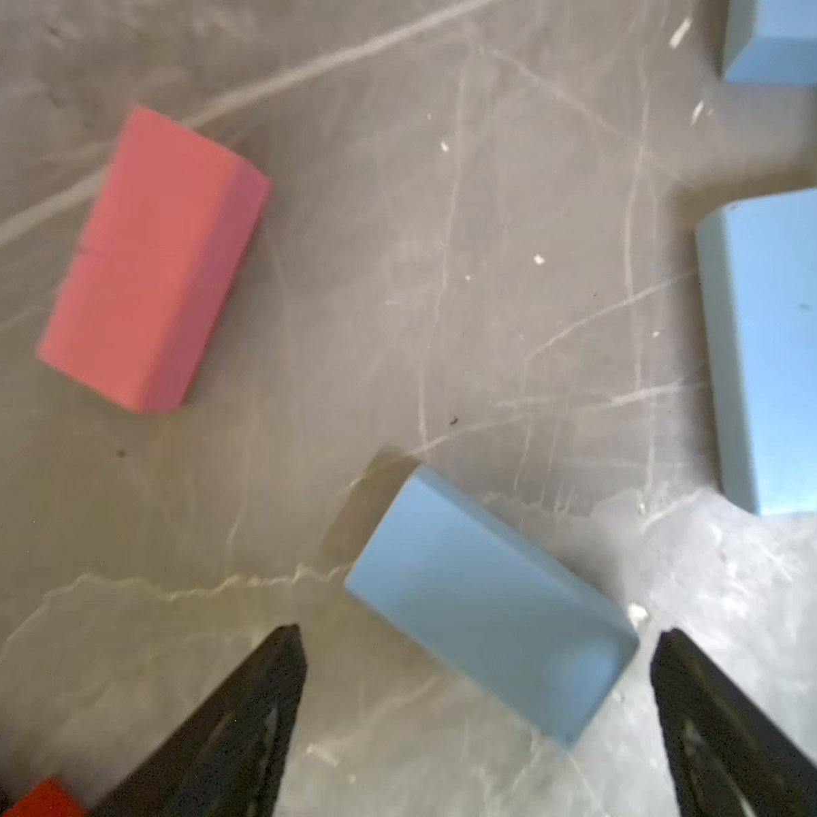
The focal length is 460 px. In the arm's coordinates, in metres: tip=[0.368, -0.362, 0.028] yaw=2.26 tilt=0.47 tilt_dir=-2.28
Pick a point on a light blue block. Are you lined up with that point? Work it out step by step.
Light blue block: at (489, 600)
Going straight down, the gripper lands at: (470, 648)
Gap right in the image ≈ 0.004 m
Gap up in the image ≈ 0.010 m
Image right, in the arm's axes = (cos(yaw), sin(yaw)) = (cos(2.26), sin(2.26)) = (-0.636, 0.772)
Image up, in the arm's axes = (-sin(yaw), cos(yaw)) = (-0.772, -0.636)
Move = gap right * image right + gap up * image up = 0.004 * (-0.636, 0.772) + 0.010 * (-0.772, -0.636) = (-0.010, -0.003) m
Target = tip + move = (0.368, -0.362) + (-0.010, -0.003) = (0.358, -0.365) m
Length of the move = sqrt((-0.010)^2 + (-0.003)^2) = 0.010 m
Lined up (within 0.02 m)? 0.010 < 0.02, so yes
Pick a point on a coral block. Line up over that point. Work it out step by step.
Coral block: at (150, 261)
Going straight down, the gripper lands at: (470, 648)
Gap right in the image ≈ -0.070 m
Gap up in the image ≈ 0.078 m
Image right, in the arm's axes = (cos(yaw), sin(yaw)) = (cos(2.26), sin(2.26)) = (-0.636, 0.772)
Image up, in the arm's axes = (-sin(yaw), cos(yaw)) = (-0.772, -0.636)
Move = gap right * image right + gap up * image up = -0.070 * (-0.636, 0.772) + 0.078 * (-0.772, -0.636) = (-0.016, -0.104) m
Target = tip + move = (0.368, -0.362) + (-0.016, -0.104) = (0.352, -0.466) m
Length of the move = sqrt((-0.016)^2 + (-0.104)^2) = 0.105 m
Lined up before moving (within 0.02 m)? 0.105 >= 0.02, so no
